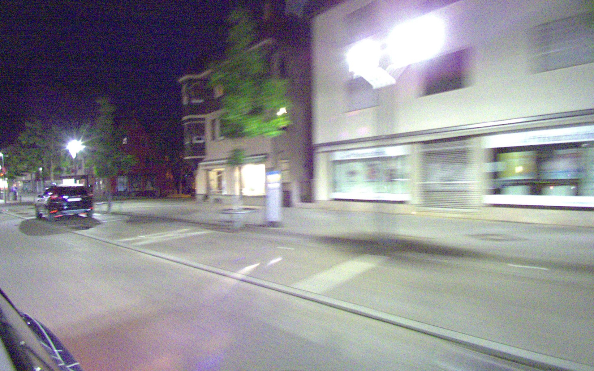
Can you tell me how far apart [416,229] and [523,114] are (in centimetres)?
486

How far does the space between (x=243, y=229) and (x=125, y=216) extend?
27.9 ft

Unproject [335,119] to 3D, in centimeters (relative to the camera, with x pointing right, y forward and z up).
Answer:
(200, 1428, 292)

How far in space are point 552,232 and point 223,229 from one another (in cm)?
883

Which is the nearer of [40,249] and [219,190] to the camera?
[40,249]

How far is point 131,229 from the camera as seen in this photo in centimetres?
1051

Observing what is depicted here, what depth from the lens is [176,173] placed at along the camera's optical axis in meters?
50.1

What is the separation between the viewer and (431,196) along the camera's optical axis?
11424mm

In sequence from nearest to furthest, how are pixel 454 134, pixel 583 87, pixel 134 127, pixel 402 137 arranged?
pixel 583 87, pixel 454 134, pixel 402 137, pixel 134 127

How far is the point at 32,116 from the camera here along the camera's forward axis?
1002 inches

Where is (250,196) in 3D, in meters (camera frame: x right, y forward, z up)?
(-2.58, 19.05, -0.71)

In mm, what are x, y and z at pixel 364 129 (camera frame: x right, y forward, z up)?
(3070, 13179, 2277)

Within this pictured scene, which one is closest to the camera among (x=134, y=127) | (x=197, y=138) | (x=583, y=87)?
(x=583, y=87)

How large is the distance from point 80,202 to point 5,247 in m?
7.03

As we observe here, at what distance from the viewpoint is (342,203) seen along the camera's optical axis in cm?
1424

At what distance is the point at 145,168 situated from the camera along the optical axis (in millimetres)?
47315

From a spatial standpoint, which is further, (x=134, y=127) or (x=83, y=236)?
(x=134, y=127)

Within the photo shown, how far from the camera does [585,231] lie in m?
7.55

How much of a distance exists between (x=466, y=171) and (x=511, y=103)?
3.06 m

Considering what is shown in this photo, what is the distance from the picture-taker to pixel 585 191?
9.79 metres

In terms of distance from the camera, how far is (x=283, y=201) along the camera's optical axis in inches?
698

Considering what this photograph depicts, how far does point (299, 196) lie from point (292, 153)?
3.37m

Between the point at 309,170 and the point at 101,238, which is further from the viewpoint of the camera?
the point at 309,170
